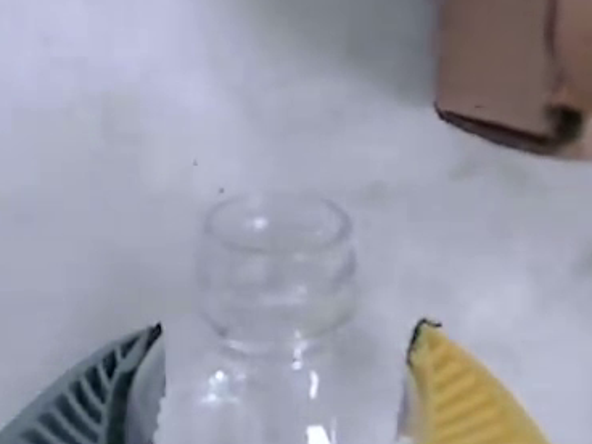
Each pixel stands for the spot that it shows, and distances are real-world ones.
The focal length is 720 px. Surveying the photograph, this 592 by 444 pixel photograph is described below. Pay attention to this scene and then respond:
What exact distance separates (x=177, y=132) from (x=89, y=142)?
16 mm

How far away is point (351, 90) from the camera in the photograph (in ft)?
0.41

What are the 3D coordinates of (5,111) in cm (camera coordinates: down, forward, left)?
(-1.9, 12.4, 5.1)

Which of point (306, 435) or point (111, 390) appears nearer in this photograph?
point (111, 390)

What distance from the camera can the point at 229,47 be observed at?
0.12 metres

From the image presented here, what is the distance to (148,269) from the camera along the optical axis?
13.1 cm

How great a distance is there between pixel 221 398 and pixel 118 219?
0.128ft

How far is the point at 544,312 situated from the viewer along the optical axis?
136mm

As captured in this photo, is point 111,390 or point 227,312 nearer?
point 111,390

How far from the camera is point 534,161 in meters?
0.13

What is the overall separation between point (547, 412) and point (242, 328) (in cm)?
5.9

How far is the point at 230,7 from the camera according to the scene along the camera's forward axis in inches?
4.83

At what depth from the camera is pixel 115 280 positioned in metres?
0.13

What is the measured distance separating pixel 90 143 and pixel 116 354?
0.04 metres

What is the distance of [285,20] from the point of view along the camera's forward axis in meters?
0.12

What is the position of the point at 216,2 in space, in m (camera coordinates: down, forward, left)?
(-0.037, 0.122, 0.013)

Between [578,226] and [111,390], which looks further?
[578,226]

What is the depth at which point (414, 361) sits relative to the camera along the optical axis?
0.12 meters

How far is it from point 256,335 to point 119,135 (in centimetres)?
4.4

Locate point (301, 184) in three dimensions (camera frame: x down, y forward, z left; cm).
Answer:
(-0.7, 12.9, -0.1)
